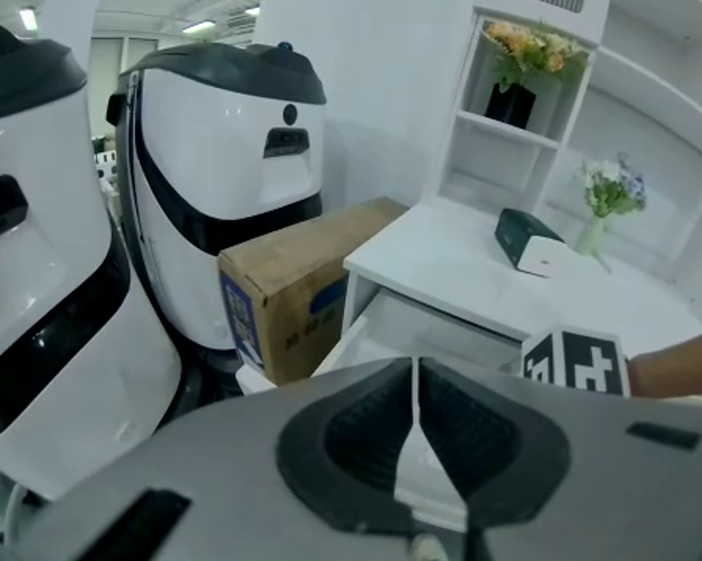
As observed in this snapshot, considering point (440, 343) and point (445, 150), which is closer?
point (440, 343)

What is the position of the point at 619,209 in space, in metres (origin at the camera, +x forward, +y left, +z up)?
(0.357, -0.703, 0.159)

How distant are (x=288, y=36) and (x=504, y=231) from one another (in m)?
1.26

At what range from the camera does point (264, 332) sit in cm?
43.9

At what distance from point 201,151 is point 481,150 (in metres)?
0.79

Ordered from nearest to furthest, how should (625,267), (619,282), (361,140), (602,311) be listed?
(602,311) < (619,282) < (625,267) < (361,140)

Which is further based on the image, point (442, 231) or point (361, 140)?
point (361, 140)

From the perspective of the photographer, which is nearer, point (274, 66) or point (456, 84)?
point (456, 84)

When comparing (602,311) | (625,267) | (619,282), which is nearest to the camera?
(602,311)

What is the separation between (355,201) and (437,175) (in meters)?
0.49

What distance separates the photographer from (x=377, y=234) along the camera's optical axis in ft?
1.34

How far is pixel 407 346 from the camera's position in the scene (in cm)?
47.2

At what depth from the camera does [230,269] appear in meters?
0.42

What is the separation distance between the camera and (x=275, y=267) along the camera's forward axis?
43.3 centimetres

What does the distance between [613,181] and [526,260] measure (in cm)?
37.9

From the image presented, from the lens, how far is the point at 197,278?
0.61 meters

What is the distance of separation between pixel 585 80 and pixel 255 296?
2.621 ft

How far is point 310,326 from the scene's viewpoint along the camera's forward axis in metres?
0.53

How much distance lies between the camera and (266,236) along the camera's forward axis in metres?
0.51

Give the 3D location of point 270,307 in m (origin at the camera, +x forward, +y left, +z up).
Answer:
(0.403, 0.132, -0.045)

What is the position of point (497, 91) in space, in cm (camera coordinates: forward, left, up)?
(41.0, -35.8, 48.5)

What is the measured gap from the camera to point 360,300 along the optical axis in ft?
1.39

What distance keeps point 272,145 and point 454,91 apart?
471mm
